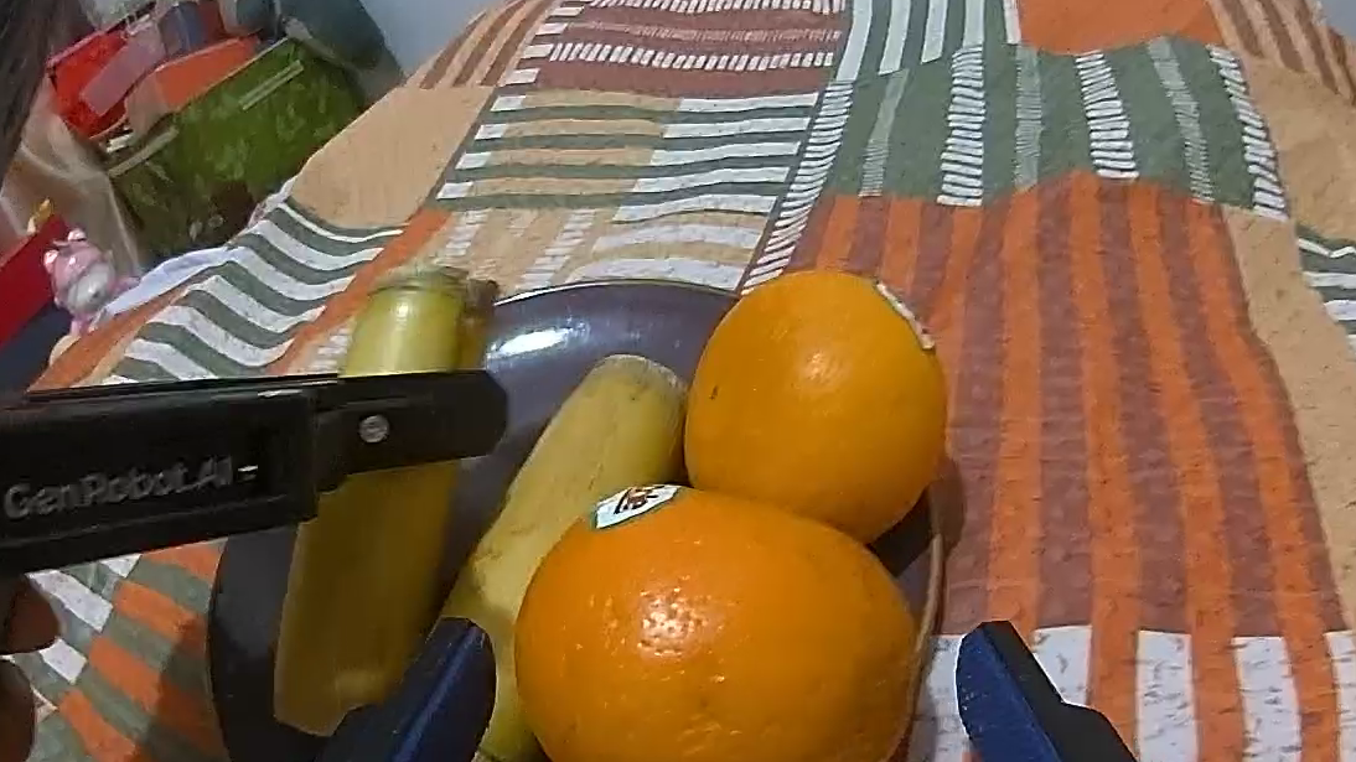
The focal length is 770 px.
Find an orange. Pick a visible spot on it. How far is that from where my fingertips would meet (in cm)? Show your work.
Where the fingertips would meet: at (727, 655), depth ≈ 12.9 cm
Orange: at (816, 397), depth ≈ 14.5 cm
Forward = object depth - fingertip depth = 14.5 - 12.9 = 1.6 cm
Right of the fingertips ≈ 1.7 cm
Down from the fingertips ≈ -4.5 cm
Straight-line distance = sqrt(forward^2 + right^2 + down^2) = sqrt(1.6^2 + 1.7^2 + (-4.5)^2) = 5.1 cm
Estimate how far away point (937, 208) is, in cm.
27.2
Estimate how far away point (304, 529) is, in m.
0.144
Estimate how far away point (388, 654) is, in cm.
14.5
